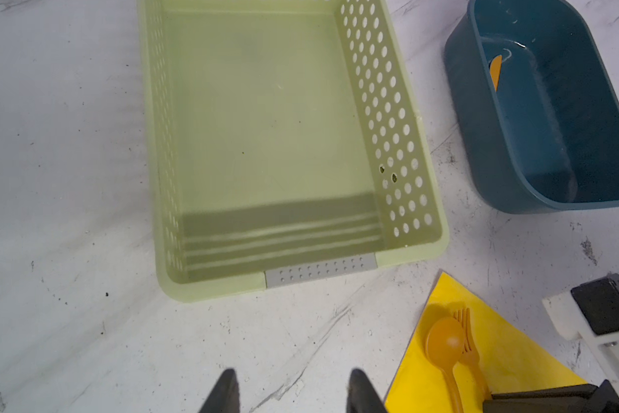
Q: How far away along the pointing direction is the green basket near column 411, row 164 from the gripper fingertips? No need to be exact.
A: approximately 20 centimetres
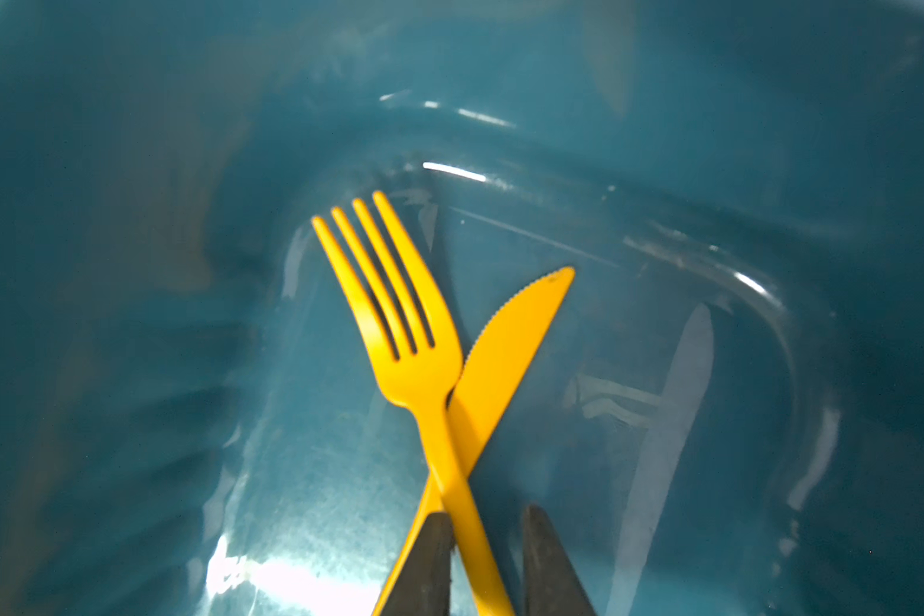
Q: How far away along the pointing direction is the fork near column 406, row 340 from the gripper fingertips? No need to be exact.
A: approximately 2 centimetres
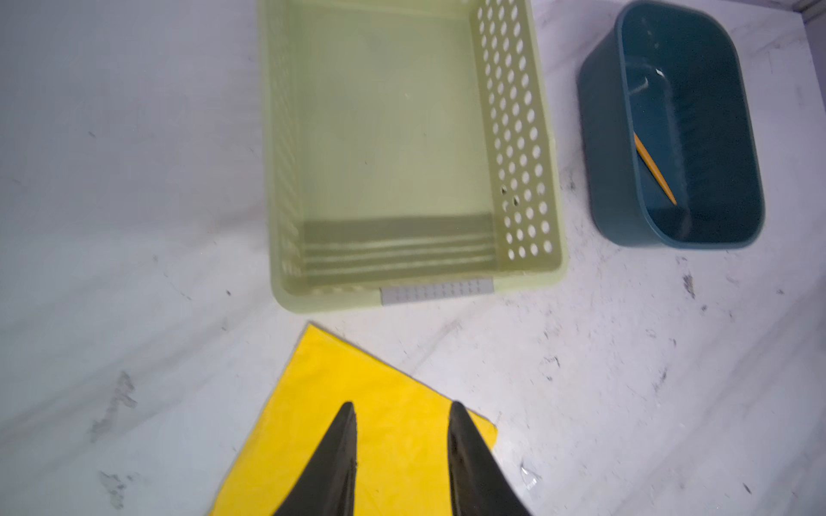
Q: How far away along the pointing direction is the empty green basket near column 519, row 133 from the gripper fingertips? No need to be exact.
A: approximately 21 centimetres
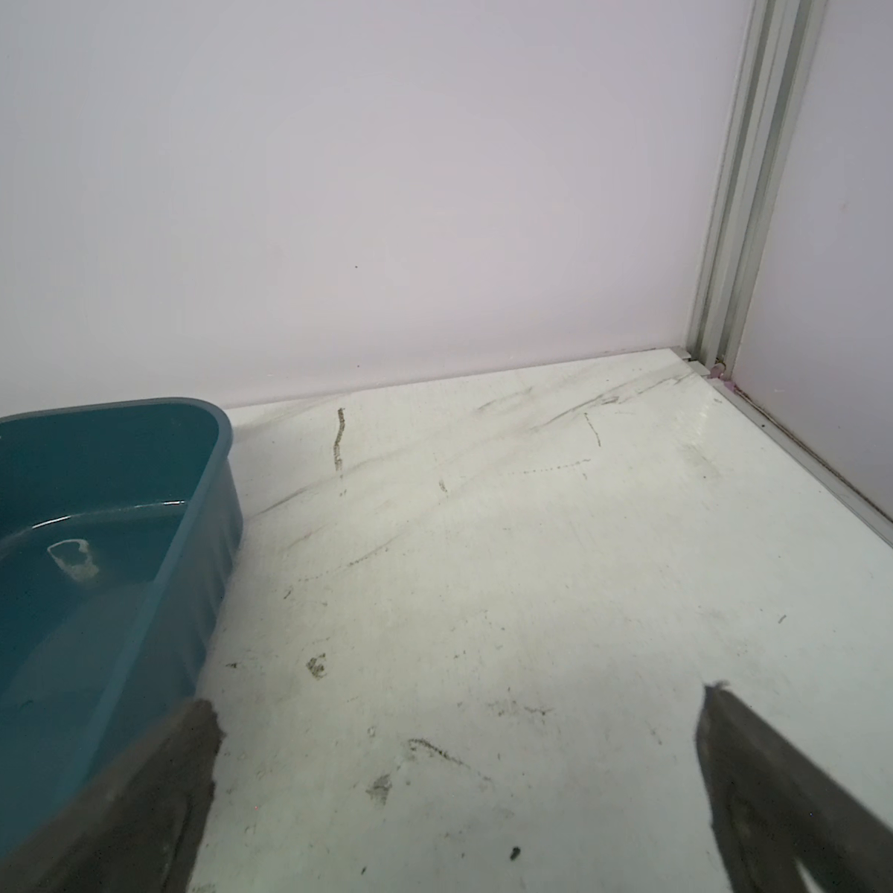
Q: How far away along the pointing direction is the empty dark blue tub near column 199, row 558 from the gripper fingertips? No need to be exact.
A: approximately 10 centimetres
